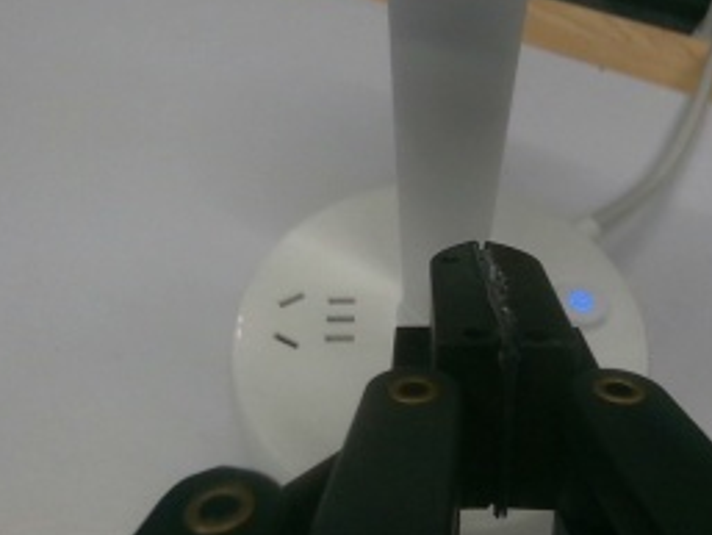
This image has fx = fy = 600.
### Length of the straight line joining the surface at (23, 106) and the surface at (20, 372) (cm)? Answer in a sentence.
A straight line from the surface at (23, 106) to the surface at (20, 372) would be 15.0 cm long.

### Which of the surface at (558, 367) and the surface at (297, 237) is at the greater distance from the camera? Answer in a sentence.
Depth comparison of the surface at (558, 367) and the surface at (297, 237): the farther is the surface at (297, 237).

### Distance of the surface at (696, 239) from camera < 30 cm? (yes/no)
yes

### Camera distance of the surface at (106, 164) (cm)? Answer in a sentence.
Relative to the camera, the surface at (106, 164) sits at a depth of 26.4 cm.

